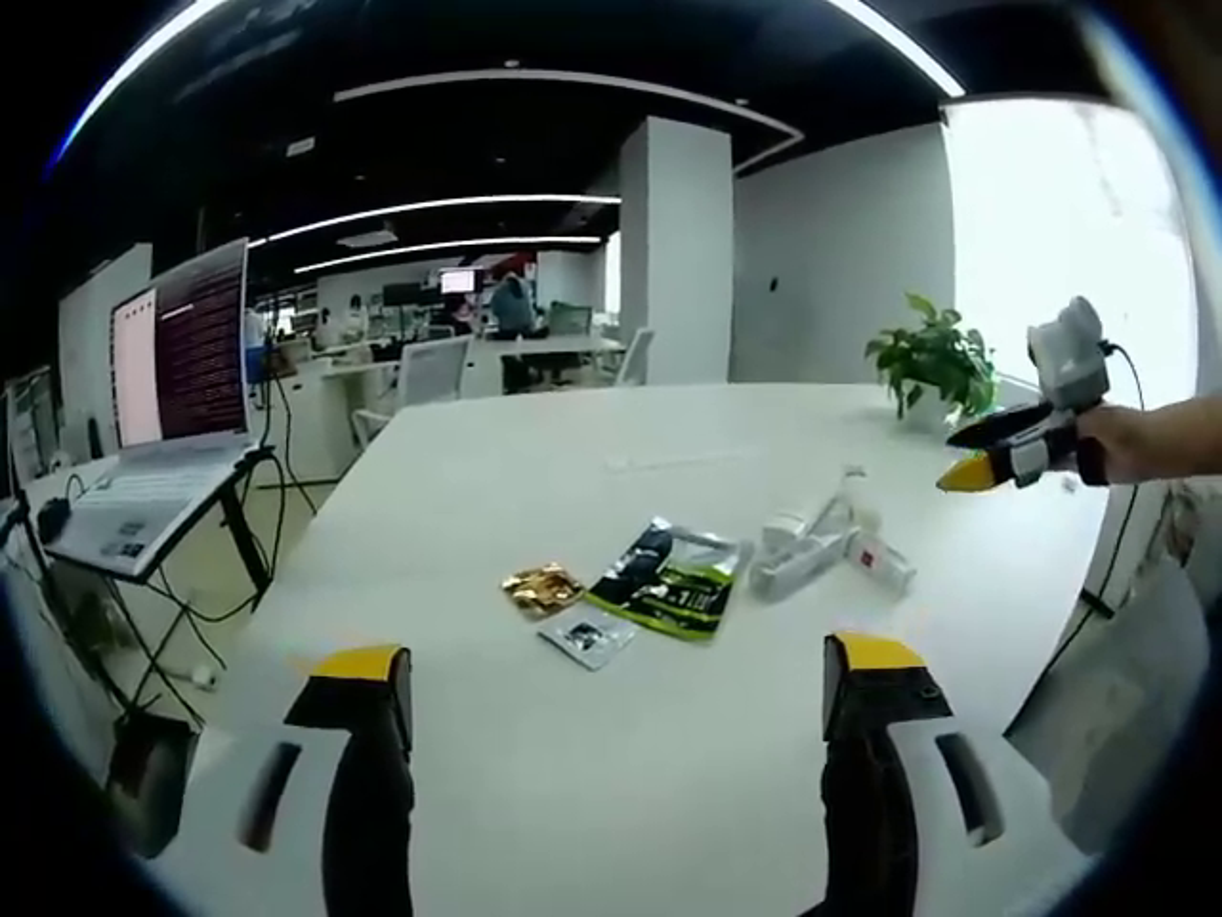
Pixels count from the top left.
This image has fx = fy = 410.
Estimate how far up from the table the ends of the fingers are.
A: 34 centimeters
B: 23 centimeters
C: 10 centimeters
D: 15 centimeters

D

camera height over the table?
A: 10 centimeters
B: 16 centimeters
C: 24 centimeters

C

